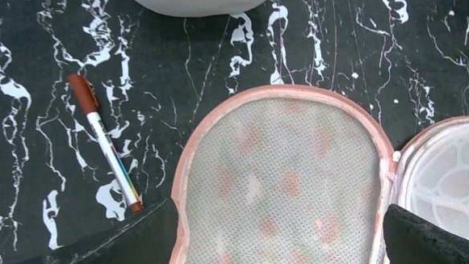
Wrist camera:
1. Along the tool's pointing axis, how far past the tip is the pen? Measure in centimeters. No need to be exact. Don't use digits.
eighteen centimetres
